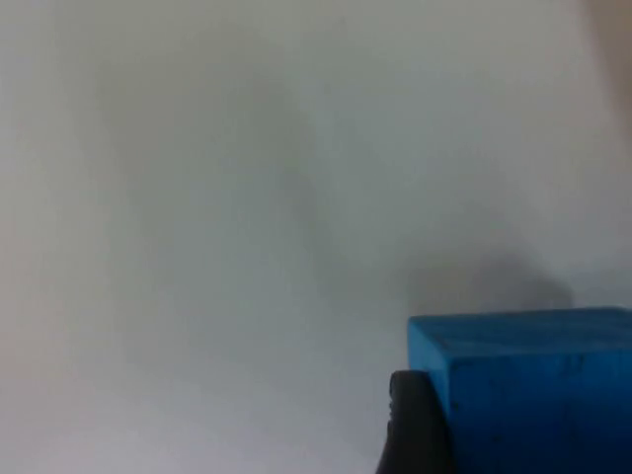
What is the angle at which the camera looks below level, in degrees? 85
